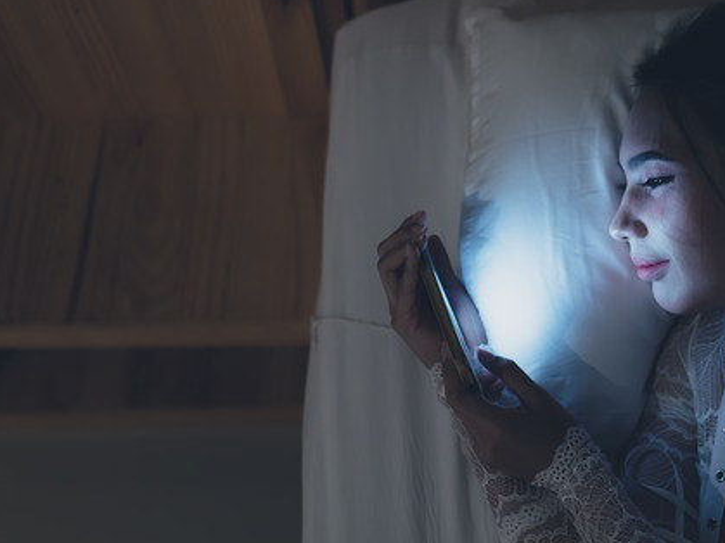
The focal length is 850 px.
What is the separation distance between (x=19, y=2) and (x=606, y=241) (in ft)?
3.34

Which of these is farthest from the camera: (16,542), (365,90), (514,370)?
(16,542)

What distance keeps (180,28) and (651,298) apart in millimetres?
906

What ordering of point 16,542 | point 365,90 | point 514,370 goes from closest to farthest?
point 514,370 < point 365,90 < point 16,542

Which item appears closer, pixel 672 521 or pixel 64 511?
pixel 672 521

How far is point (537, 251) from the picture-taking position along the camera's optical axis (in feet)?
3.60

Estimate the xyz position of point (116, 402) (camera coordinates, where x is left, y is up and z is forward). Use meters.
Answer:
(0.47, -0.26, 1.71)

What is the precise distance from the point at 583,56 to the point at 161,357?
1049 mm

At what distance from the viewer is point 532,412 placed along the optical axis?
3.21 ft

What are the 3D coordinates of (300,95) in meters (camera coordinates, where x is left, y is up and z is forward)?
(0.11, 0.32, 1.60)

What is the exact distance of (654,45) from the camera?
3.68 ft

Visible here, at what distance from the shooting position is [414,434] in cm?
108

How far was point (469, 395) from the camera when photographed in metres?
0.99

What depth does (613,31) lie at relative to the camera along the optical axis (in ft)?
3.77

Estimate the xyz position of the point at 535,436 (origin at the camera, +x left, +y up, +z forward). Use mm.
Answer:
(-199, -191, 953)

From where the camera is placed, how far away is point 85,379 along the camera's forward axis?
1755 mm

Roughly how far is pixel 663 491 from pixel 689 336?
213 millimetres

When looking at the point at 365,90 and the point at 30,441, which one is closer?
the point at 365,90

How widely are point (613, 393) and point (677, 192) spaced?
0.94 ft

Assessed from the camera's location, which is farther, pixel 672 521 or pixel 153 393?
pixel 153 393

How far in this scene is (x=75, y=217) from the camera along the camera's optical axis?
5.13 ft

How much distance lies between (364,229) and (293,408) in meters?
0.55

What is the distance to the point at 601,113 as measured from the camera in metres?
1.11
